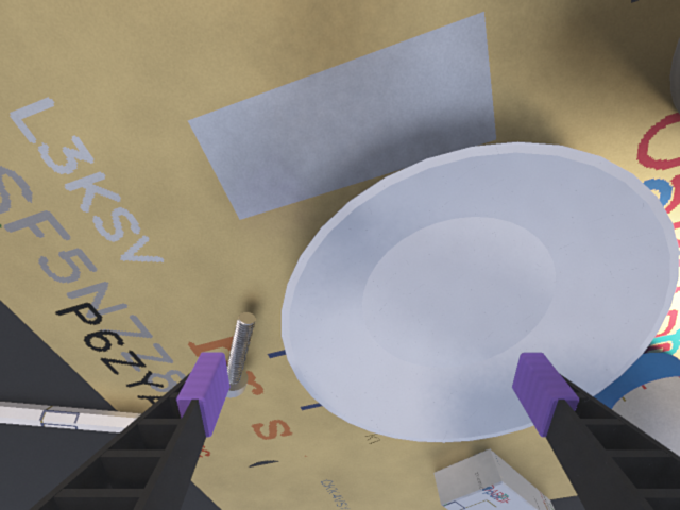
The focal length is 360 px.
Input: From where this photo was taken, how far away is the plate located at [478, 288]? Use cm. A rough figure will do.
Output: 16 cm
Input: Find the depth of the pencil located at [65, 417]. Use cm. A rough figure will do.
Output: 19 cm
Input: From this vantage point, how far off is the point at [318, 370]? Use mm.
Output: 159 mm
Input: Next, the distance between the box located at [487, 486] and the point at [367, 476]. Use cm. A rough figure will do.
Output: 8 cm
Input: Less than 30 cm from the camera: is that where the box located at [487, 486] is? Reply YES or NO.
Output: YES
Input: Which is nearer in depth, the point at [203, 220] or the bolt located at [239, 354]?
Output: The point at [203, 220]
